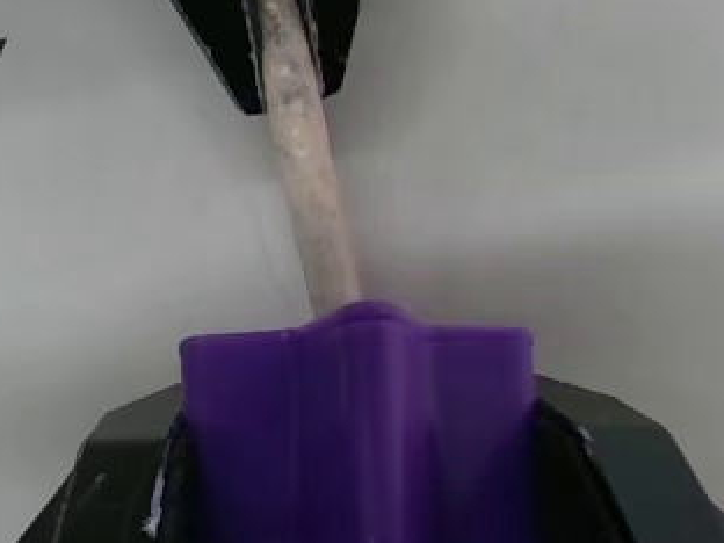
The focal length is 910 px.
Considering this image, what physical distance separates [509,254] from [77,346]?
1.94 inches

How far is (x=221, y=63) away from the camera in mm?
92

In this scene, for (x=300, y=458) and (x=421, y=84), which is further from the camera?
(x=421, y=84)

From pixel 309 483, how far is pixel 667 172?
2.26 inches

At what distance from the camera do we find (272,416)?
80 millimetres

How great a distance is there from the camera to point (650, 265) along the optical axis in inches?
4.15

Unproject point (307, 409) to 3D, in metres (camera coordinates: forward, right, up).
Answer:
(0.079, -0.005, -0.012)

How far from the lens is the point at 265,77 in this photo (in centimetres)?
9.3

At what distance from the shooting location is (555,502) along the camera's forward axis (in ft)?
0.254

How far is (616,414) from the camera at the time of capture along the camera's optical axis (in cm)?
8.1

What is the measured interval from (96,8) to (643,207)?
68 mm

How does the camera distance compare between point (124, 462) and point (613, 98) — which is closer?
point (124, 462)

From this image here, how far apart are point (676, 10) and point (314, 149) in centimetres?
4.9

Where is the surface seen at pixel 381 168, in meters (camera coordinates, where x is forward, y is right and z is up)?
(0.105, 0.002, 0.012)

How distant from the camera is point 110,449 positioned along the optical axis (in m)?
0.073

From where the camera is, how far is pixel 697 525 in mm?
67

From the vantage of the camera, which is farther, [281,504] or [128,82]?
[128,82]

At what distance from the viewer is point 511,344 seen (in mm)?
84

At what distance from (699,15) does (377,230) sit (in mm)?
46

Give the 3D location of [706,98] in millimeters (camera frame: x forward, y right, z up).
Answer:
(111, 39, 20)
